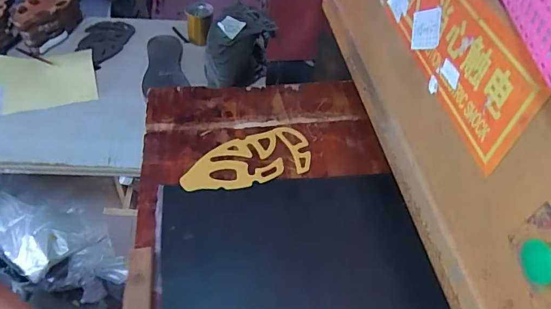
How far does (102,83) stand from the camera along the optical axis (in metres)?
1.10

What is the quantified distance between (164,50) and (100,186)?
0.46 m

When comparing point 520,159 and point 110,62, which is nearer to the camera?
point 520,159

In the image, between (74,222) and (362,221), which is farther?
(74,222)

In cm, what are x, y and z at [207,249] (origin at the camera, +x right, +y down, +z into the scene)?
(-10.1, 14.0, 62.0)

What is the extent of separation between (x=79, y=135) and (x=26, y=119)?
0.13 meters

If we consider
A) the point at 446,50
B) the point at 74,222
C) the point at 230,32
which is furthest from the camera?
the point at 74,222

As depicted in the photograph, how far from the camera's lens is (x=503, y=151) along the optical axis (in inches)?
17.80

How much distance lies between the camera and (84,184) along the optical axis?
1.28 metres

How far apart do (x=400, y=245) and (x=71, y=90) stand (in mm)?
901

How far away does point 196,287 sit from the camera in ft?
1.92

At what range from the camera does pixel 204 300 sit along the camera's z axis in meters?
0.57

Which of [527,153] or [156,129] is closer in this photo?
[527,153]

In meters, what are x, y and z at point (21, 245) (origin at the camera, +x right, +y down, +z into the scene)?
(-0.717, 0.257, 1.159)

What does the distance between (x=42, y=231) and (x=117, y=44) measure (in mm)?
582

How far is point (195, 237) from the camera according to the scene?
0.63m

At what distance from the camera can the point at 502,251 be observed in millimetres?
468

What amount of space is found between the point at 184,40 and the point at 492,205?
1.00m

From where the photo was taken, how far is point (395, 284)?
57.1 cm

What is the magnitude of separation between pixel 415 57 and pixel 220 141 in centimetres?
35.3

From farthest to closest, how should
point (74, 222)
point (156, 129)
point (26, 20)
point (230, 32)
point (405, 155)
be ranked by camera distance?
point (74, 222), point (26, 20), point (230, 32), point (156, 129), point (405, 155)

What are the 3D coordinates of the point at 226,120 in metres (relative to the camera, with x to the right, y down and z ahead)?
(-0.095, -0.066, 0.810)

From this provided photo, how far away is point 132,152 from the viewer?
0.90 meters
